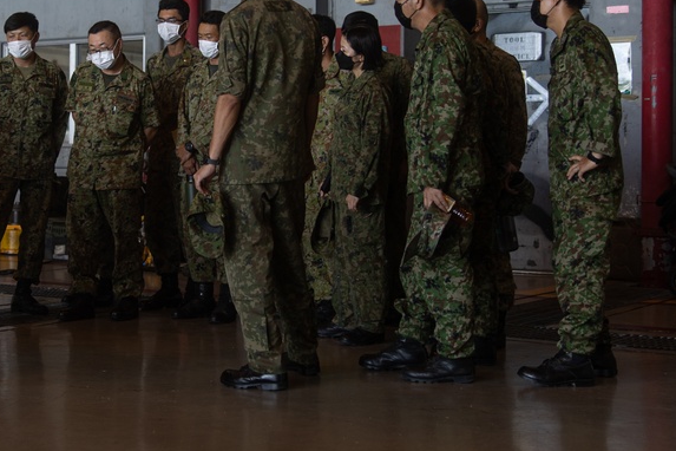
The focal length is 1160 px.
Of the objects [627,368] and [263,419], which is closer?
[263,419]

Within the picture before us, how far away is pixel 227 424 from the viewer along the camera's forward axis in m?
3.57

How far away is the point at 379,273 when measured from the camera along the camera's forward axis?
5139mm

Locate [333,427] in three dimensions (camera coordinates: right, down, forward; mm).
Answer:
(-16, 614, 3561)

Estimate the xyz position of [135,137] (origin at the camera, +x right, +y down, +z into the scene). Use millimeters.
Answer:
(-1041, -450, 5864)

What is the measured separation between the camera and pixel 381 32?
855cm

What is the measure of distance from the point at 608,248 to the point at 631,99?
4235 millimetres

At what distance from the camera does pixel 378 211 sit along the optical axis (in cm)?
513

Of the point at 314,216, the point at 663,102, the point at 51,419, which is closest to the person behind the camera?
the point at 51,419

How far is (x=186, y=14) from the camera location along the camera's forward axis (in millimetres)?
6205

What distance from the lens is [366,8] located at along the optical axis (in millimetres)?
8813

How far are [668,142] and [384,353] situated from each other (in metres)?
4.03

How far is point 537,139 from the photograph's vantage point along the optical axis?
28.3 ft

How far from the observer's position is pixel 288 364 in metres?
4.38

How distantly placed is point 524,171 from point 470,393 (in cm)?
476

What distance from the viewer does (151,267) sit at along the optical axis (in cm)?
846

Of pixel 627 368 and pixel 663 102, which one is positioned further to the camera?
pixel 663 102

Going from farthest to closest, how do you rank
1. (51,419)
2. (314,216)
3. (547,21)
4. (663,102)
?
1. (663,102)
2. (314,216)
3. (547,21)
4. (51,419)

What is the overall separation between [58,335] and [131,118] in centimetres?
121

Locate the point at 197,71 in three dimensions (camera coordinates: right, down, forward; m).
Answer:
(-0.70, -0.77, 5.72)

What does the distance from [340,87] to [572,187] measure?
5.77 ft

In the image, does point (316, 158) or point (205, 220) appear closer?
point (205, 220)

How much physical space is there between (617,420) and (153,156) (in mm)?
3255
